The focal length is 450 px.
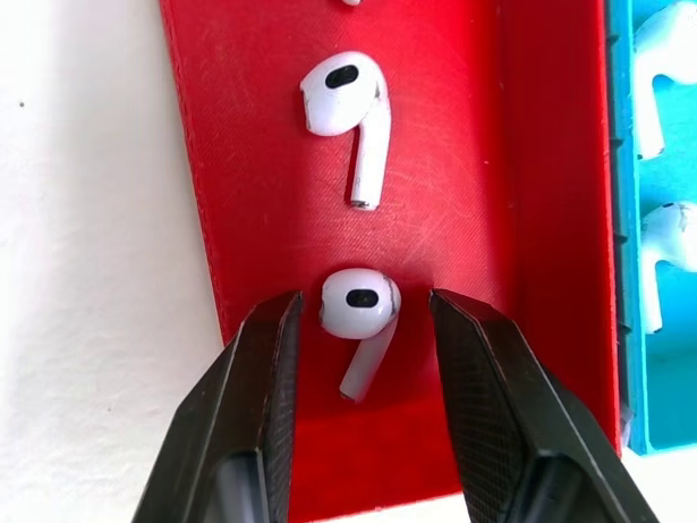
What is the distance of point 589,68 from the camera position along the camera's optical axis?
0.276ft

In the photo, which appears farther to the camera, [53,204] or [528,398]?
[53,204]

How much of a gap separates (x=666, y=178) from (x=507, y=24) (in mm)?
59

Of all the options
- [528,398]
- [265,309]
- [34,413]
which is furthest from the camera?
[34,413]

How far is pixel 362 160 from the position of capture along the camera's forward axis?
100 mm

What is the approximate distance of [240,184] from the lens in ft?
0.338

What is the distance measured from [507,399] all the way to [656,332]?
0.084 m

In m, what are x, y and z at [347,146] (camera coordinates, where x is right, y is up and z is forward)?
(0.000, 0.026, 0.103)

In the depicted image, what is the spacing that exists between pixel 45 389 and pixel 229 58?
0.296ft

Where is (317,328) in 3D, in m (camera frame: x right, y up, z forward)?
(-0.007, -0.016, 0.108)

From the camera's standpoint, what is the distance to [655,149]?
11.0cm

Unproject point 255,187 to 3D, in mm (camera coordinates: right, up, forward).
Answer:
(-22, 17, 103)

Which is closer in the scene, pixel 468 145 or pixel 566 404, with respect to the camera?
pixel 566 404

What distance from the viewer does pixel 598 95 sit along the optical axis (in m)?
0.083

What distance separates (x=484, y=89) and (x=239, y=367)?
3.31 inches

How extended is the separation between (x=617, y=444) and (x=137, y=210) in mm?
115

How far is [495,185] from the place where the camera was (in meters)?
0.109

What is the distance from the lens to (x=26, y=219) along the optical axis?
0.328ft

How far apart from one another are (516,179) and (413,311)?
0.040m

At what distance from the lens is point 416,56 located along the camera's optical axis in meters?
0.102

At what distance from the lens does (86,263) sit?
0.103 m

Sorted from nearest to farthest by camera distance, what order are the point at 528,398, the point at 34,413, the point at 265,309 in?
1. the point at 528,398
2. the point at 265,309
3. the point at 34,413
